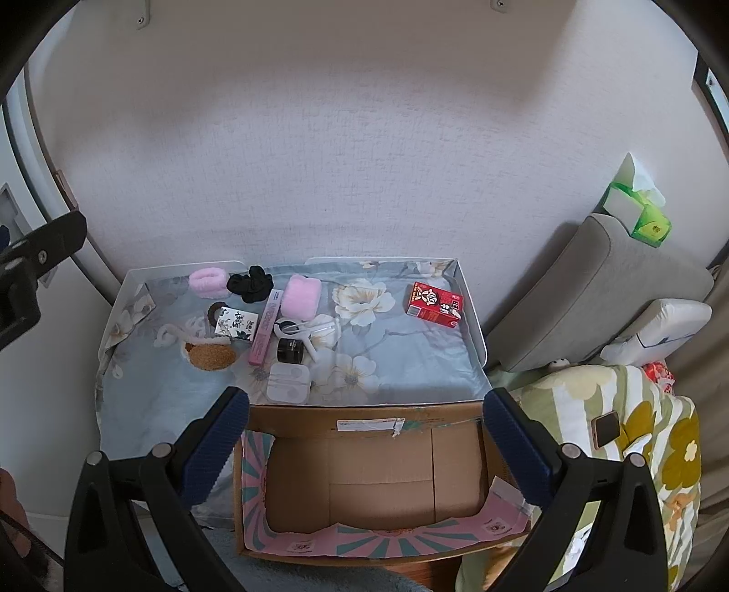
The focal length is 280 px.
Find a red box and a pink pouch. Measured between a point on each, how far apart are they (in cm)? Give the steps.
Red box: pixel (434, 303), depth: about 42.2 cm
Pink pouch: pixel (300, 296), depth: about 43.9 cm
Gap in the image plane: about 21.0 cm
Depth gap = 43.9 - 42.2 = 1.7 cm
Distance = sqrt(gap in the image plane^2 + depth gap^2) = sqrt(21.0^2 + 1.7^2) = 21.1 cm
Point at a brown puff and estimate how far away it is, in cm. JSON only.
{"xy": [210, 355], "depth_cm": 34.5}
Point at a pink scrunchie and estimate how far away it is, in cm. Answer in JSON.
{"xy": [207, 281], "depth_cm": 41.1}
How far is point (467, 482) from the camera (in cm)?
29.9
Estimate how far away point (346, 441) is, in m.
0.330
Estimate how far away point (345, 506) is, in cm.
28.2
